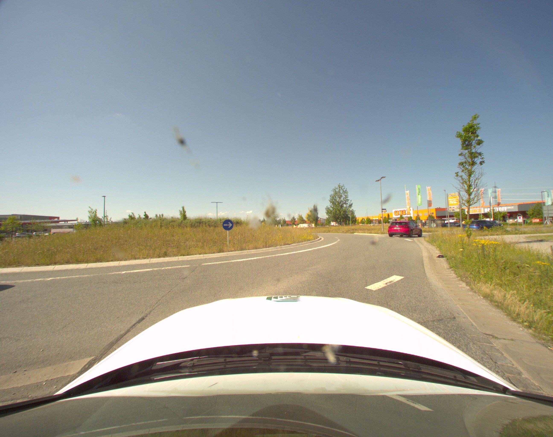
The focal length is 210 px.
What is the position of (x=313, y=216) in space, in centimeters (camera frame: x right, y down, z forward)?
(1031, -22, 6373)

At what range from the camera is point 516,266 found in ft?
17.0

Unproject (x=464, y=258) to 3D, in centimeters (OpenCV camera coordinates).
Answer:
(555, 123, 623)

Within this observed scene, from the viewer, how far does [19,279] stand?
6119 mm

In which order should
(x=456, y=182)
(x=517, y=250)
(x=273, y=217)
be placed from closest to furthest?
(x=517, y=250) < (x=456, y=182) < (x=273, y=217)

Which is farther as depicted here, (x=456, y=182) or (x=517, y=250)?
(x=456, y=182)

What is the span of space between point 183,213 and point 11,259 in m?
10.7

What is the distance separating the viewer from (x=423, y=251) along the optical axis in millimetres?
8974

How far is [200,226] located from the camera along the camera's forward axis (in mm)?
14551

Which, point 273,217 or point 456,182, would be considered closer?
point 456,182

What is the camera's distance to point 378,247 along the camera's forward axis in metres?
10.7

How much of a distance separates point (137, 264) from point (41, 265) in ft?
11.9

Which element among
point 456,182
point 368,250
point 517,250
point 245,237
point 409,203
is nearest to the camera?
point 517,250

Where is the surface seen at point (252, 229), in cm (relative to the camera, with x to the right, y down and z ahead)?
(-225, 97, 1659)

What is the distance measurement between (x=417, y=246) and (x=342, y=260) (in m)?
6.04

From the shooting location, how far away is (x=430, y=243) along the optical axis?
1209cm

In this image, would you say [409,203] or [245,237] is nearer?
[245,237]

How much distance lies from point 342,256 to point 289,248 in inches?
135

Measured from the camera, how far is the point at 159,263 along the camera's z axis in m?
7.79

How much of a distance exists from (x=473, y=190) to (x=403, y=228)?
7412 millimetres

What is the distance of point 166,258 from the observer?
27.6ft

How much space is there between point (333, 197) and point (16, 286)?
49409 mm

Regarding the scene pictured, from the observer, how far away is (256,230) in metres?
17.2
